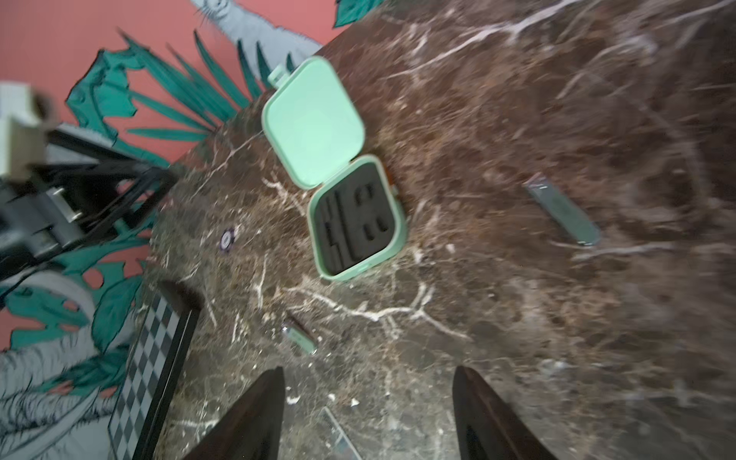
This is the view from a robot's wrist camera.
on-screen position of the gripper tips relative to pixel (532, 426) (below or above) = above
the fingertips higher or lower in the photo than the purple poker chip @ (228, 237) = lower
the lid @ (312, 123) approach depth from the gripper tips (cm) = 24.5
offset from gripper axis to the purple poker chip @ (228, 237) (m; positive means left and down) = 0.235, 0.110
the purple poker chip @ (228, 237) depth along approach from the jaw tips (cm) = 32.9
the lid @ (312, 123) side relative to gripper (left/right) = left
